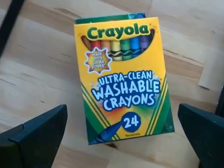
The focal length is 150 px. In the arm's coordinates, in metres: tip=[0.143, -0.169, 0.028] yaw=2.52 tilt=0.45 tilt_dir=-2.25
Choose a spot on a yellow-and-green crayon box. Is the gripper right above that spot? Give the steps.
Yellow-and-green crayon box: pixel (121, 79)
Spot straight below the gripper: (123, 109)
Gap right in the picture ≈ -0.001 m
Gap up in the picture ≈ 0.024 m
Picture right, in the arm's axes = (cos(yaw), sin(yaw)) = (cos(2.52), sin(2.52)) = (-0.813, 0.582)
Picture up, in the arm's axes = (-sin(yaw), cos(yaw)) = (-0.582, -0.813)
Move = gap right × picture right + gap up × picture up = -0.001 × (-0.813, 0.582) + 0.024 × (-0.582, -0.813) = (-0.013, -0.020) m
Target = tip + move = (0.143, -0.169) + (-0.013, -0.020) = (0.130, -0.189) m
Distance to move = √((-0.013)² + (-0.020)²) = 0.024 m
Lined up (within 0.02 m)? 0.024 ≥ 0.02, so no
